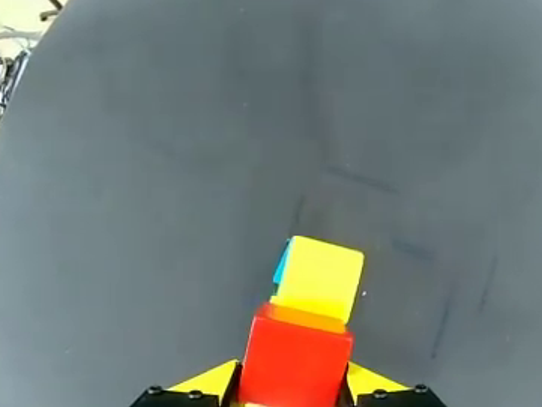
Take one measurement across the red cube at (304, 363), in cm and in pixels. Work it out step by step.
True size ~ 3.0 cm
Edge pixels: (247, 351), (344, 372)
Size in the image = sqrt((344 - 247)**2 + (372 - 351)**2) = 99 px
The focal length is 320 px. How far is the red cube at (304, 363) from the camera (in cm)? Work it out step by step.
Depth = focal length * true size / size in the image = 320 * 3.0 / 99 = 9.7 cm
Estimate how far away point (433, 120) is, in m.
0.22
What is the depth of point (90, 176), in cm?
20.6
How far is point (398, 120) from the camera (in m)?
0.22
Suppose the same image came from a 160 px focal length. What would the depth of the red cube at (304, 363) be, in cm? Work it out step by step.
Depth = focal length * true size / size in the image = 160 * 3.0 / 99 = 4.8 cm
